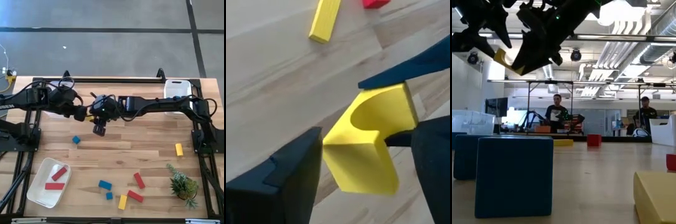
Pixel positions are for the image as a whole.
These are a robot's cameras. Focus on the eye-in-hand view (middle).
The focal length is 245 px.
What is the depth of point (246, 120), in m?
0.275
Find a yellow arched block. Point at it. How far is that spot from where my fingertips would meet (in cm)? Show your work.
Where the fingertips would meet: at (371, 140), depth ≈ 11.0 cm
Yellow arched block: at (368, 140), depth ≈ 10.9 cm
Forward = object depth - fingertip depth = 10.9 - 11.0 = -0.1 cm
Right of the fingertips ≈ -0.1 cm
Down from the fingertips ≈ 0.0 cm
Straight-line distance = sqrt(forward^2 + right^2 + down^2) = sqrt((-0.1)^2 + (-0.1)^2 + 0.0^2) = 0.1 cm
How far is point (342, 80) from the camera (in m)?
0.337
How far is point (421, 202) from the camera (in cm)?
38.9
